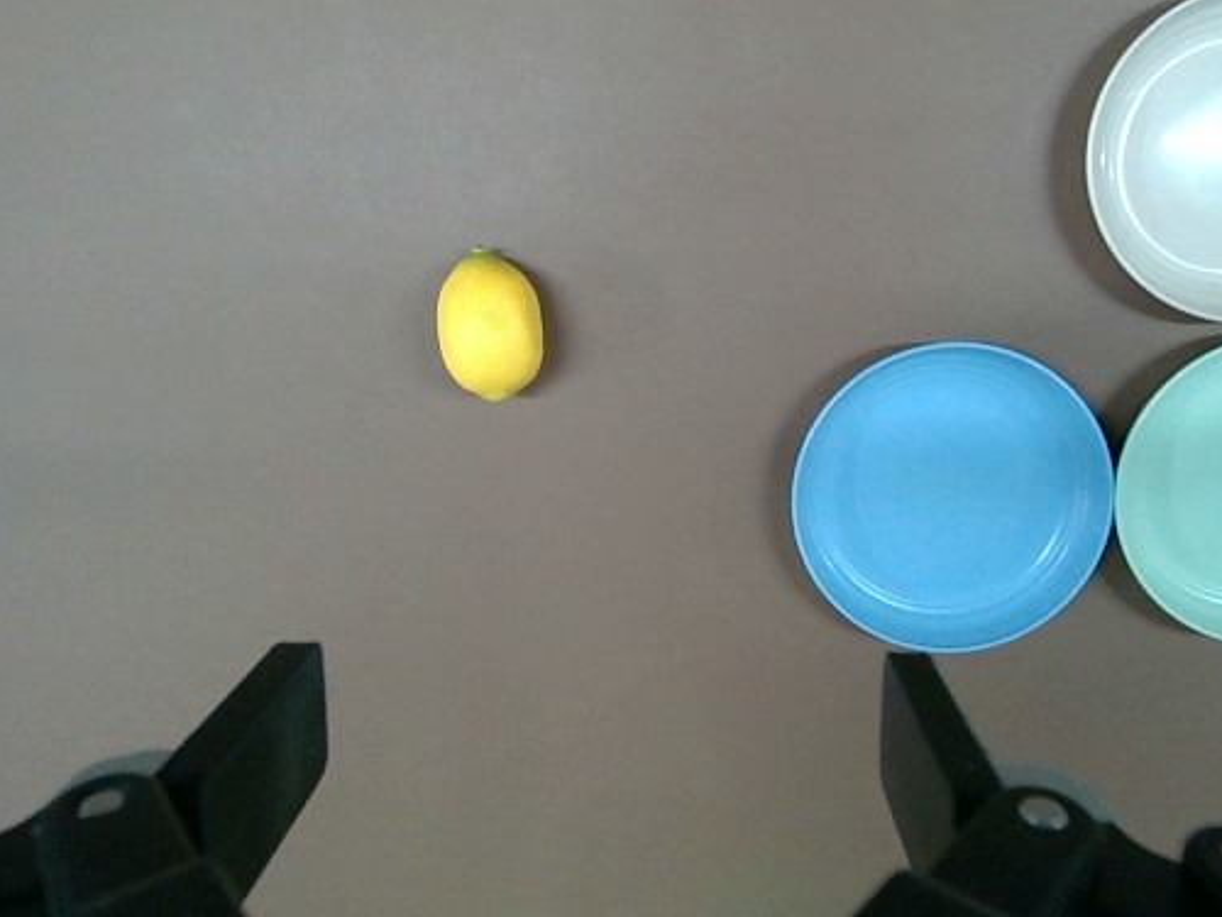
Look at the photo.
(1) If both sat the same distance from one lamp, which of the lemon seen at 487,324 or the blue plate seen at 951,497 would cast the smaller shadow? Answer in JSON.
Solution: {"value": "the lemon"}
(2) If the camera rolled a full turn around its lens axis, which side of the image would the blue plate seen at 951,497 be on, left or right? Answer in JSON.
Solution: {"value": "right"}
(3) Suppose the blue plate seen at 951,497 exactly fills one box and the lemon seen at 487,324 exactly fills another. Which box holds the lemon seen at 487,324, the smaller box or the bigger box? Answer in JSON.
Solution: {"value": "the smaller box"}
